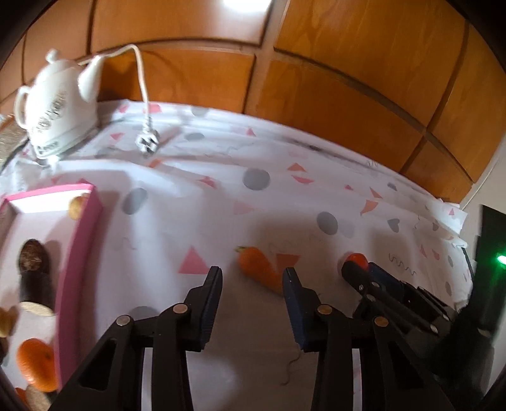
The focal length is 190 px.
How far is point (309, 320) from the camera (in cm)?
7.1
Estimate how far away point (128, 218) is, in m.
0.156
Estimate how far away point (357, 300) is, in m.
0.165
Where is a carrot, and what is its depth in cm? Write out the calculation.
Location: (255, 266)
Edges: (251, 278), (269, 262)
Size in the image = √((269 - 251)² + (278 - 262)²) = 24 px
True size ≈ 1.9 cm
Depth = focal length × true size / size in the image = 190 × 1.9 / 24 = 15.0 cm
